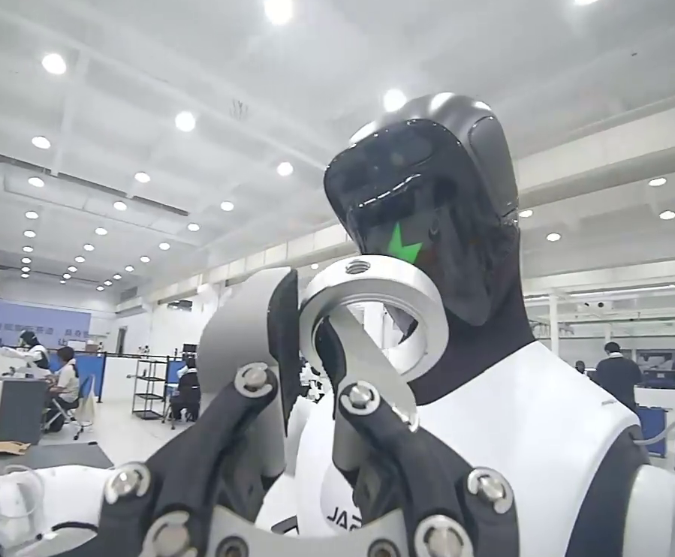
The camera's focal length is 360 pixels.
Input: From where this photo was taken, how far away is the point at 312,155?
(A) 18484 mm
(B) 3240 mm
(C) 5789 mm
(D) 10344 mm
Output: C
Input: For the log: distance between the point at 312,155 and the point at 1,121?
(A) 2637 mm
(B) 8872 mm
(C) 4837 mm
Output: C
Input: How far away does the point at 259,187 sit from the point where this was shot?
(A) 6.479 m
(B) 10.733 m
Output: A
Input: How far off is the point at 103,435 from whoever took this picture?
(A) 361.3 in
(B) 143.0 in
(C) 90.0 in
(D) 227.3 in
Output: B
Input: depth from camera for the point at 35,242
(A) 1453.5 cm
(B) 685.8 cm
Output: B
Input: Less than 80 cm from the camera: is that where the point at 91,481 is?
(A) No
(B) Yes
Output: B
